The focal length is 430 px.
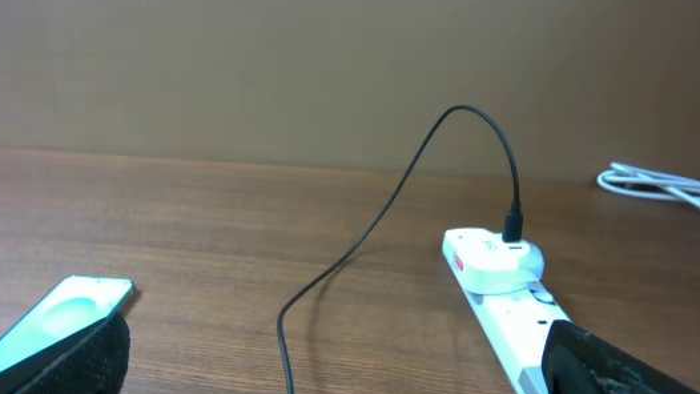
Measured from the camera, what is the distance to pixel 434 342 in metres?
0.348

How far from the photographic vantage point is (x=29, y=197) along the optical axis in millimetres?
528

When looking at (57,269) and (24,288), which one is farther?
(57,269)

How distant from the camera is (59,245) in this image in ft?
1.439

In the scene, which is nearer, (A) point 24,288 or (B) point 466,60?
(A) point 24,288

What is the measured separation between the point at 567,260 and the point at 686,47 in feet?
1.119

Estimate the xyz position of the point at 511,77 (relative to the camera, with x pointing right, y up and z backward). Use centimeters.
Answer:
(21.8, 16.1, -58.2)

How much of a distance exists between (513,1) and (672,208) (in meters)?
0.342

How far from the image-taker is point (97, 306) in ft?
1.153

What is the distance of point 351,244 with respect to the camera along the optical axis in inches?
18.41

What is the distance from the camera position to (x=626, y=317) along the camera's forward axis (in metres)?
0.383

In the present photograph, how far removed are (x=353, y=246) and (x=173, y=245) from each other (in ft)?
0.621

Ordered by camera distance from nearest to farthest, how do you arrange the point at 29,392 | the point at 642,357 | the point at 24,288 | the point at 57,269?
1. the point at 29,392
2. the point at 642,357
3. the point at 24,288
4. the point at 57,269

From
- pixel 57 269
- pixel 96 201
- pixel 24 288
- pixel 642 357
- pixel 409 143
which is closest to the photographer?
pixel 642 357

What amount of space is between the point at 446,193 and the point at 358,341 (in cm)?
29.4

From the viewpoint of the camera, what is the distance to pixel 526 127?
612 mm

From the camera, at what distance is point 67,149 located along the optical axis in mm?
668

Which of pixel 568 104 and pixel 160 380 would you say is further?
pixel 568 104

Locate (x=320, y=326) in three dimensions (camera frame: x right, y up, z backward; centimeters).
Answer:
(-2.5, -10.6, -35.6)

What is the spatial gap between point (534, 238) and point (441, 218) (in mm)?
105

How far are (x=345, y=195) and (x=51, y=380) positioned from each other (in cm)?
50.1

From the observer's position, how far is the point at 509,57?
570 millimetres

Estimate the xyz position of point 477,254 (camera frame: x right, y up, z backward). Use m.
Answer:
(0.104, -0.047, -0.360)
